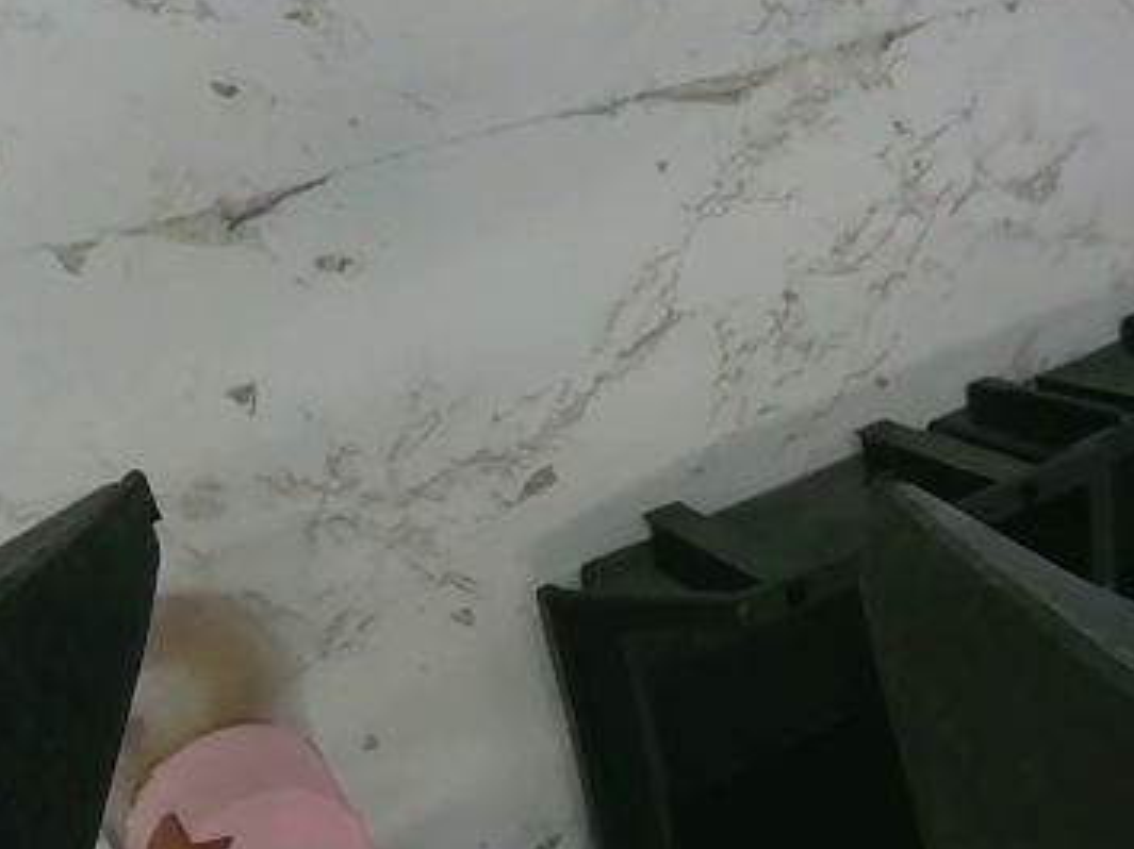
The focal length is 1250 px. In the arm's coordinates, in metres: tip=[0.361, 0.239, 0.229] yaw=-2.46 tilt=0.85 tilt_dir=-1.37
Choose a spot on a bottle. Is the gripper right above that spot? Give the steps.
Bottle: pixel (231, 821)
Going straight down, the gripper lands at: (140, 335)
Gap right in the image ≈ -0.006 m, ignoring height (the point only appears right of the landing spot because of the viewpoint)
Gap up in the image ≈ -0.089 m
Image right, in the arm's axes = (cos(yaw), sin(yaw)) = (cos(-2.46), sin(-2.46)) = (-0.777, -0.630)
Image up, in the arm's axes = (-sin(yaw), cos(yaw)) = (0.630, -0.777)
Move = gap right * image right + gap up * image up = -0.006 * (-0.777, -0.630) + (-0.089) * (0.630, -0.777) = (-0.051, 0.073) m
New position = tip + move = (0.361, 0.239) + (-0.051, 0.073) = (0.310, 0.312) m
Length of the move = sqrt((-0.051)^2 + 0.073^2) = 0.089 m
Lined up (within 0.02 m)? 0.089 >= 0.02, so no
